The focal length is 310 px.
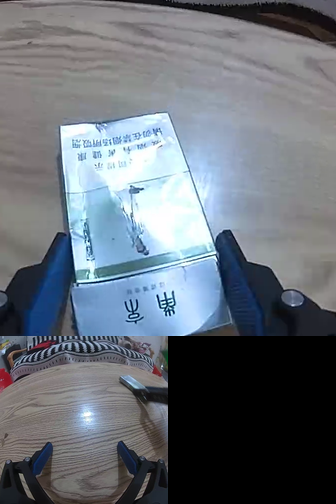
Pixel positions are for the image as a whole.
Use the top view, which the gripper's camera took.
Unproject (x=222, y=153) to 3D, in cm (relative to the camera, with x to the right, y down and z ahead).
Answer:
(2.8, -0.7, 15.7)

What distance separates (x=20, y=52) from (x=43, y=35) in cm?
2.4

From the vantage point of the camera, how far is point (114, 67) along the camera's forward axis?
7.45 inches

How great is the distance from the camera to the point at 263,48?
0.211m

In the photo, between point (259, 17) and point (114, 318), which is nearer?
point (114, 318)

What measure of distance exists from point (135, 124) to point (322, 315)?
112 mm

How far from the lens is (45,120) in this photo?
163 mm

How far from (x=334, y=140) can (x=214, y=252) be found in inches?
4.36

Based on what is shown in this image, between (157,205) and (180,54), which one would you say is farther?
(180,54)

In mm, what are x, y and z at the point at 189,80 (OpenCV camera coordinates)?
(13, -54, 185)

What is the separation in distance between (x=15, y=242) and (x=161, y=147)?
0.079 meters

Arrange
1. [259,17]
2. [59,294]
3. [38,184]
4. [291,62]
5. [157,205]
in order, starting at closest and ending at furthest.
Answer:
[59,294], [157,205], [38,184], [291,62], [259,17]

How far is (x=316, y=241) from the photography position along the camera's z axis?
13.3 centimetres

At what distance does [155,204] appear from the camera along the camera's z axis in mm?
121

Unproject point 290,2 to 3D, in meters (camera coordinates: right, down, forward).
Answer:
(0.245, -0.319, 0.506)

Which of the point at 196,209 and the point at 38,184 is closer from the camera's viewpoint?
the point at 196,209

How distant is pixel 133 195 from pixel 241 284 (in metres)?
0.056

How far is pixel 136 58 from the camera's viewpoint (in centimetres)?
19.5

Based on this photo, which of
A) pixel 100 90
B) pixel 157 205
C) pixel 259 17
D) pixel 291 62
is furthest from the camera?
pixel 259 17

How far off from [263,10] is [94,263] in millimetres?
591

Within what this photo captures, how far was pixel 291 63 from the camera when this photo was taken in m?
0.203

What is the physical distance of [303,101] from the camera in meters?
0.183

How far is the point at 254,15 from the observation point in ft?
1.791
